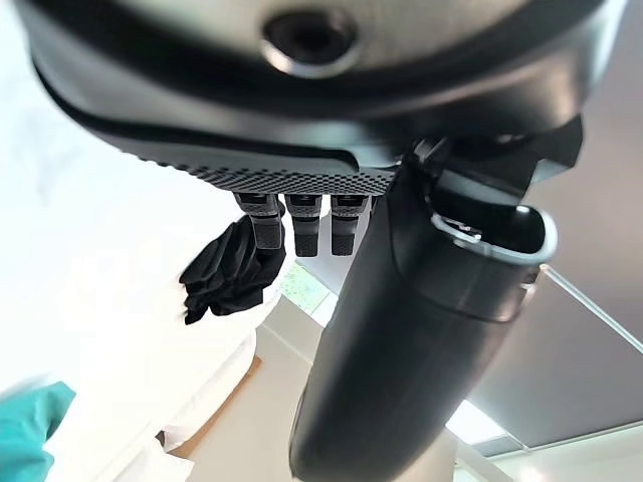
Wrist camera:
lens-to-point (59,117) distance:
26.6 centimetres.
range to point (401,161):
6.6 centimetres.
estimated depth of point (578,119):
6.3 centimetres.
